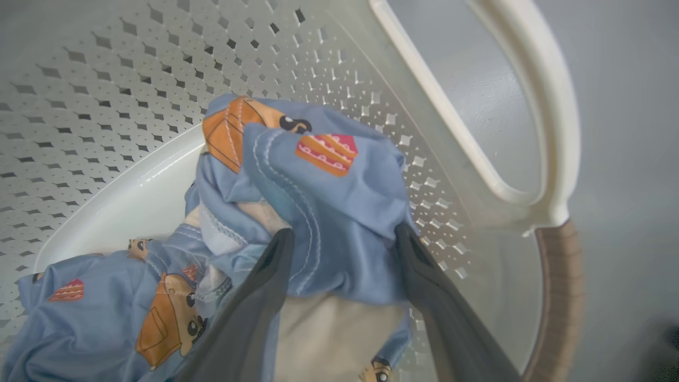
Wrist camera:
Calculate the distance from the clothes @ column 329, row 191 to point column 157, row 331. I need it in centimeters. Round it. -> ~13 cm
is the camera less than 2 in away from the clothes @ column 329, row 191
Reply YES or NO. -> NO
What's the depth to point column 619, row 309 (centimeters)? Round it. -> ~27 cm
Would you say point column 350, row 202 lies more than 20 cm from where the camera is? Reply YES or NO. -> NO
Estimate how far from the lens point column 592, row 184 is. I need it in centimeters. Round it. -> ~27 cm
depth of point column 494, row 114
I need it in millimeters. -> ~248 mm
